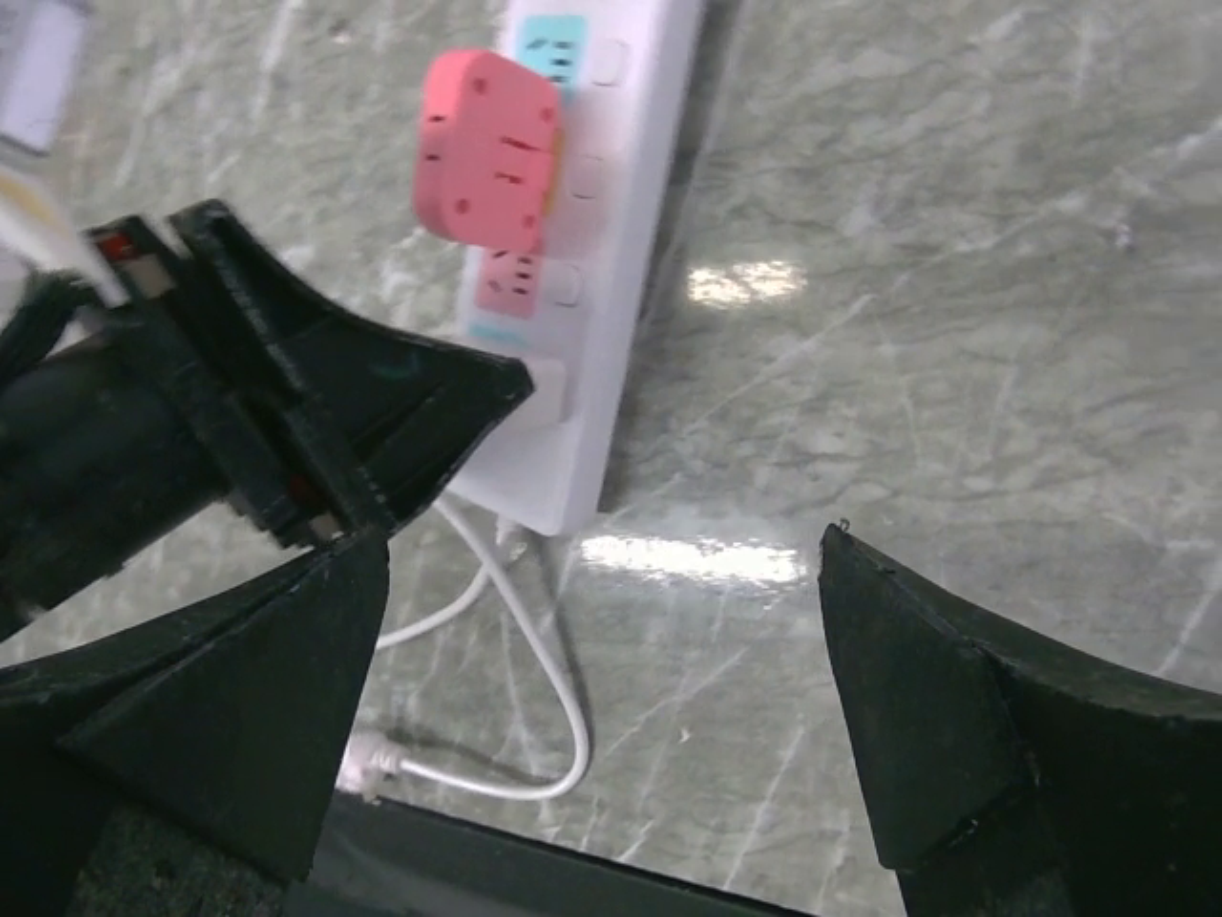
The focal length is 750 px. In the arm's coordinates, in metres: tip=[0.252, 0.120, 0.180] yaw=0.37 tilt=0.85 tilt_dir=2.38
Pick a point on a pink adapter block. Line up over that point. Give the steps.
Pink adapter block: at (489, 113)
Spot straight below the gripper: (804, 451)
Error right in the picture ≈ -0.089 m
Error up in the picture ≈ 0.118 m
Picture right, in the arm's axes = (cos(yaw), sin(yaw)) = (cos(0.37), sin(0.37)) = (0.932, 0.362)
Picture up, in the arm's axes = (-sin(yaw), cos(yaw)) = (-0.362, 0.932)
Move = error right × picture right + error up × picture up = -0.089 × (0.932, 0.362) + 0.118 × (-0.362, 0.932) = (-0.126, 0.078) m
Target = tip + move = (0.252, 0.120) + (-0.126, 0.078) = (0.126, 0.198) m
Length of the move = √((-0.126)² + 0.078²) = 0.148 m
Lined up before the move (within 0.02 m)? 0.148 ≥ 0.02, so no
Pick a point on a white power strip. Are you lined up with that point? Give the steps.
White power strip: at (558, 310)
Spot straight below the gripper: (804, 451)
Error right in the picture ≈ -0.095 m
Error up in the picture ≈ 0.056 m
Picture right, in the arm's axes = (cos(yaw), sin(yaw)) = (cos(0.37), sin(0.37)) = (0.932, 0.362)
Picture up, in the arm's axes = (-sin(yaw), cos(yaw)) = (-0.362, 0.932)
Move = error right × picture right + error up × picture up = -0.095 × (0.932, 0.362) + 0.056 × (-0.362, 0.932) = (-0.109, 0.018) m
Target = tip + move = (0.252, 0.120) + (-0.109, 0.018) = (0.143, 0.138) m
Length of the move = √((-0.109)² + 0.018²) = 0.110 m
Lined up (within 0.02 m)? 0.110 ≥ 0.02, so no
